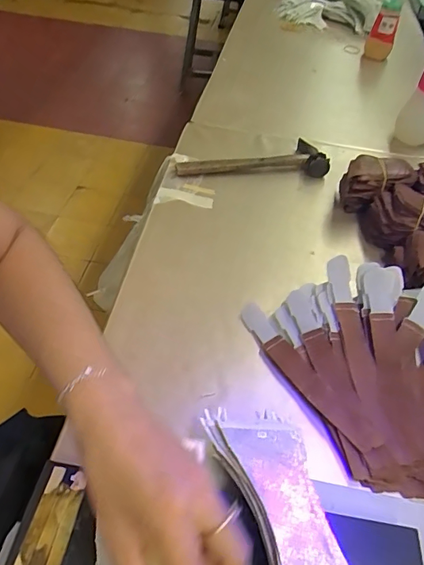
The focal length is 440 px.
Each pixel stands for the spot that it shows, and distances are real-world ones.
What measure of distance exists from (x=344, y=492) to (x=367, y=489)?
2.4 centimetres

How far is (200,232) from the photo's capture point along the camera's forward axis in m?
0.614

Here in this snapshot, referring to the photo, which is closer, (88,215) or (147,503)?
(147,503)

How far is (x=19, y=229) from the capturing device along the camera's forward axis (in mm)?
368

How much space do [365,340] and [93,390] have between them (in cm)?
29.4

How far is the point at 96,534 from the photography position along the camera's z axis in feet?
1.082

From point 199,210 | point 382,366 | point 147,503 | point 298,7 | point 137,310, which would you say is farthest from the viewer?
point 298,7

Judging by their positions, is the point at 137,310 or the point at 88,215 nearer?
the point at 137,310

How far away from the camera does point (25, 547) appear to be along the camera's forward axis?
0.322 m

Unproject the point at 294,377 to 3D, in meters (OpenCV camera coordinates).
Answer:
(0.084, 0.097, 0.453)

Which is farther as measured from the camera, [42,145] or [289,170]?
[42,145]

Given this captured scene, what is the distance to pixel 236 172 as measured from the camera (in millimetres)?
707

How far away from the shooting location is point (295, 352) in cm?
46.5

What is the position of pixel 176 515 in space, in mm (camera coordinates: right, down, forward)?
(-20, 128, 244)

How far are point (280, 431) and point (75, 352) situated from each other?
0.607 feet

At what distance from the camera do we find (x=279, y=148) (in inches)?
31.22

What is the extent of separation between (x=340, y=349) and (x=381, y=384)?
0.168ft

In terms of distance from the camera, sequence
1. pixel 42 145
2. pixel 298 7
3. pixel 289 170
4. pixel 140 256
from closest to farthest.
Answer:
1. pixel 140 256
2. pixel 289 170
3. pixel 298 7
4. pixel 42 145

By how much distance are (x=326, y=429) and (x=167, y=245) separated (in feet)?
1.012

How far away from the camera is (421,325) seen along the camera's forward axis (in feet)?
1.497

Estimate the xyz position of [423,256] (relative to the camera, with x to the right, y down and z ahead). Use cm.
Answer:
(25.5, -3.2, 53.1)

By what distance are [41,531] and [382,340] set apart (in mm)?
350

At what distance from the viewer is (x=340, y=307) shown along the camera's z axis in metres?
0.479
